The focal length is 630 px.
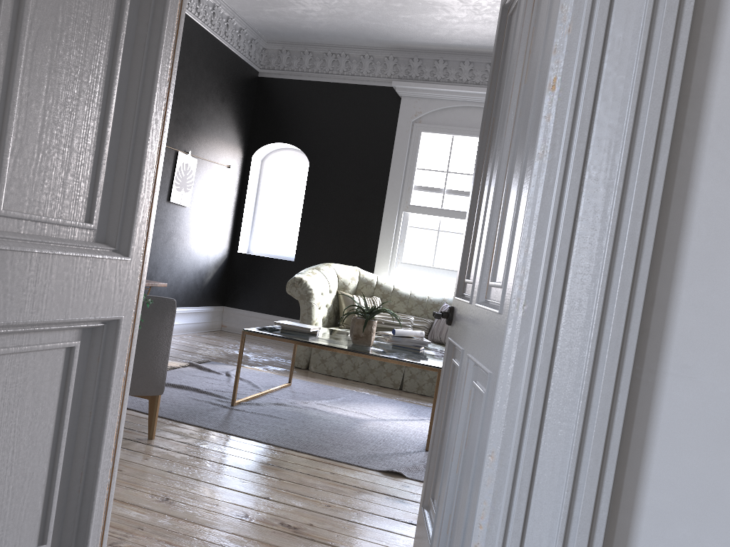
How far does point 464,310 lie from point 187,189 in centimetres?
568

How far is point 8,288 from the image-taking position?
1355mm

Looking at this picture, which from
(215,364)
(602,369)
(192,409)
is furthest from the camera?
(215,364)

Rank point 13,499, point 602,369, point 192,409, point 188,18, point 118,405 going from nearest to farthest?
point 602,369
point 13,499
point 118,405
point 192,409
point 188,18

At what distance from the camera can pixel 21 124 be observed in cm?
137

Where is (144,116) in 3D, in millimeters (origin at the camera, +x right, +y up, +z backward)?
(-597, 460, -1710)

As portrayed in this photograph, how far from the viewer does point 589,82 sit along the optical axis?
0.82 metres

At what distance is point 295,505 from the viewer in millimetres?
2905

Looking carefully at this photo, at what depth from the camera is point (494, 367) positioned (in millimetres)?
1631

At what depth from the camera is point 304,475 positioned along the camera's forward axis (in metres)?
3.33

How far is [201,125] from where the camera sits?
7374mm

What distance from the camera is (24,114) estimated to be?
1.38 meters

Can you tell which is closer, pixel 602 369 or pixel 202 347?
pixel 602 369

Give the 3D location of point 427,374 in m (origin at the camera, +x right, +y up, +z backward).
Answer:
(0.61, -0.87, -6.15)

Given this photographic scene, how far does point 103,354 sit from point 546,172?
1.34m

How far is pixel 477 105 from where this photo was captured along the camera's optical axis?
24.9 ft

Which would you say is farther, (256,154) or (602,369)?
(256,154)

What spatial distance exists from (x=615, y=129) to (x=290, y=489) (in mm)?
2665

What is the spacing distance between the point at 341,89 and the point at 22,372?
7275mm

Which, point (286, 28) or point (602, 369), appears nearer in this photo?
point (602, 369)

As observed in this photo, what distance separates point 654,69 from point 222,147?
7.57m

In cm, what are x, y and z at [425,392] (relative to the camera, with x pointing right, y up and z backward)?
(59, -103, -611)

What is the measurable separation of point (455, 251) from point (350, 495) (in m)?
4.97
